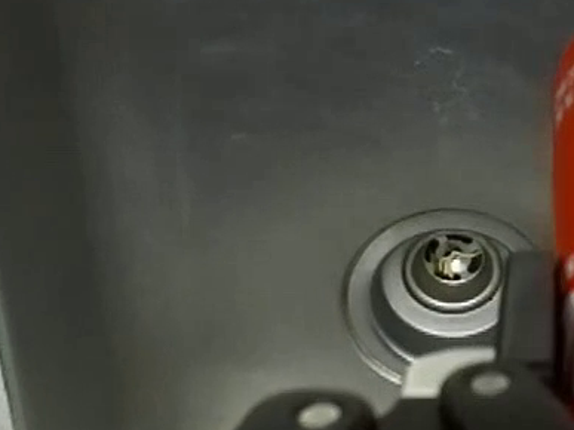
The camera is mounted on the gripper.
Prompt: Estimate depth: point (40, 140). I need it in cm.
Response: 48.9 cm or so.

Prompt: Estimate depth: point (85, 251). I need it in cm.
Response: 54.1 cm or so.

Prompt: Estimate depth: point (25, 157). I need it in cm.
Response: 47.8 cm or so.

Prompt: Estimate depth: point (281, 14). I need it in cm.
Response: 51.1 cm or so.

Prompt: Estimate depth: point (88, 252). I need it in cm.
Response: 54.5 cm or so.

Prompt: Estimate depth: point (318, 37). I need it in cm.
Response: 51.5 cm or so.

